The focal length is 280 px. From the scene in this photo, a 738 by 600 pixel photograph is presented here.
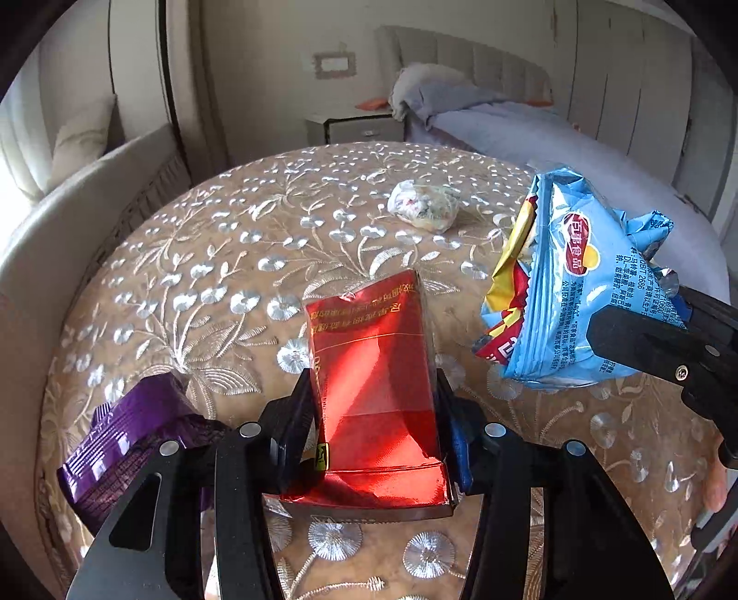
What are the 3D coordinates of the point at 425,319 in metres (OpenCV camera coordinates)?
(0.020, 0.004, 0.103)

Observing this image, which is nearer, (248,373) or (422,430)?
(422,430)

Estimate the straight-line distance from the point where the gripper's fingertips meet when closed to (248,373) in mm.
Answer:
75

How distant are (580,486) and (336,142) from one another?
60.46 inches

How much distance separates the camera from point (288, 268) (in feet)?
0.712

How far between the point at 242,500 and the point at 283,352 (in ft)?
0.390

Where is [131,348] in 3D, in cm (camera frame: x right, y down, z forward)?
(-18.6, 3.0, 16.1)

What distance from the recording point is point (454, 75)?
1.261 metres

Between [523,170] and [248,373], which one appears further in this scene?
[523,170]

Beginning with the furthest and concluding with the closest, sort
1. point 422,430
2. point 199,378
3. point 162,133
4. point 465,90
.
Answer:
1. point 465,90
2. point 162,133
3. point 199,378
4. point 422,430

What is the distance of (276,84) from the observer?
1.189m

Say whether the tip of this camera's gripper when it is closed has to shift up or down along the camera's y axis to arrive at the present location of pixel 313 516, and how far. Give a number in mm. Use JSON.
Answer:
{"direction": "down", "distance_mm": 30}

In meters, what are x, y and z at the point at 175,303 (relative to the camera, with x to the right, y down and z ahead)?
(-0.159, -0.004, 0.193)

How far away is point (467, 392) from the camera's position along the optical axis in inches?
5.71

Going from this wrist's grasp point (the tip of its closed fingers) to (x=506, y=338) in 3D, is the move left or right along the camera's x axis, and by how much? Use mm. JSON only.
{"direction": "right", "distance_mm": 51}

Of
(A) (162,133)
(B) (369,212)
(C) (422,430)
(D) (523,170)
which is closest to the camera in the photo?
(C) (422,430)

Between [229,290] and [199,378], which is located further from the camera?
[229,290]

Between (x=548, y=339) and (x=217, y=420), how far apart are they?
0.494ft

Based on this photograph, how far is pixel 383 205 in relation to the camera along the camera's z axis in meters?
0.286

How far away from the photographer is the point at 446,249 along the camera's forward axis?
233mm

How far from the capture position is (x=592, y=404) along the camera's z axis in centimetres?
13.1

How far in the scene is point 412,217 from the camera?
0.230 metres

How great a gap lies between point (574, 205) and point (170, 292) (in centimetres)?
27.5

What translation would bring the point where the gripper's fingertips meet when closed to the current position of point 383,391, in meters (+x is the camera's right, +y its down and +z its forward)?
(0.004, -0.009, -0.043)

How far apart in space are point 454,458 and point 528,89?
286.3cm

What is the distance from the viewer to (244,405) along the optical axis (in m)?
0.140

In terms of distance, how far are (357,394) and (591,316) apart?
0.082 meters
